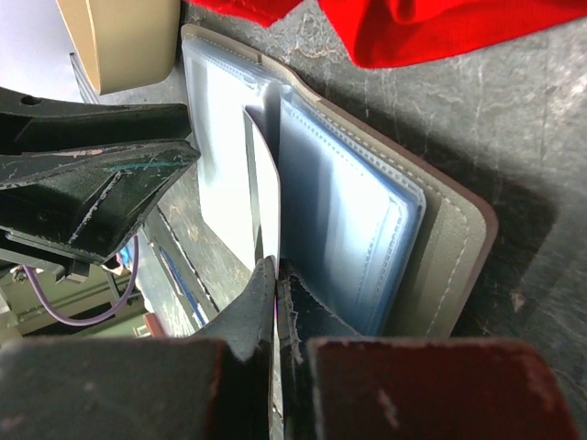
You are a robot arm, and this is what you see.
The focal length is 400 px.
<question>What's the camera's distance to the spot at pixel (171, 250)? [metres] No need to be exact. Number only.</question>
<answer>0.42</answer>
<question>Of the spot at pixel (320, 197) and the spot at pixel (35, 180), which has the smaller depth?</question>
<answer>spot at pixel (320, 197)</answer>
<question>I need the actual distance from the spot at pixel (382, 229) to the spot at pixel (211, 195), not the on-screen one. [metres] No need to be exact. Number only.</question>
<answer>0.12</answer>
